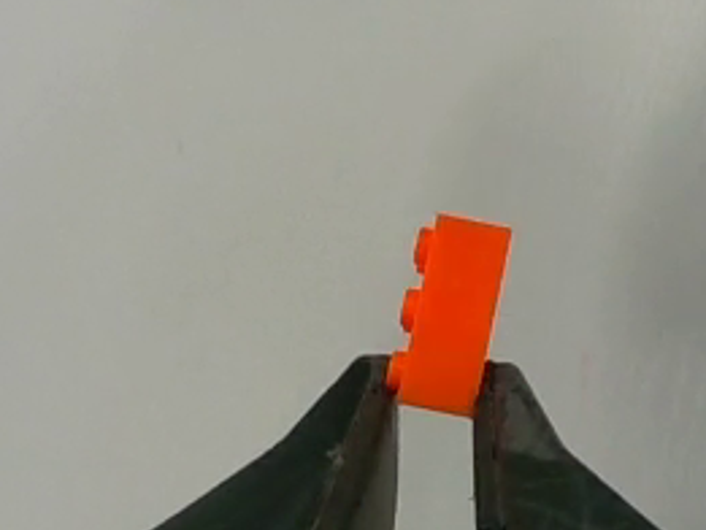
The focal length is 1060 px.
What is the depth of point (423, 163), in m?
0.358
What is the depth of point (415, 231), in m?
0.352
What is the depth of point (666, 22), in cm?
33.9
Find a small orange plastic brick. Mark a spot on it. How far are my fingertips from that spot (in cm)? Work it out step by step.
Where the fingertips would meet: at (433, 384), depth: about 14.9 cm
Small orange plastic brick: at (458, 252), depth: about 13.5 cm
Forward = object depth - fingertip depth = 13.5 - 14.9 = -1.4 cm
Right of the fingertips: about 0.4 cm
Down from the fingertips: about -1.8 cm
Total distance = sqrt(forward^2 + right^2 + down^2) = sqrt((-1.4)^2 + 0.4^2 + (-1.8)^2) = 2.3 cm
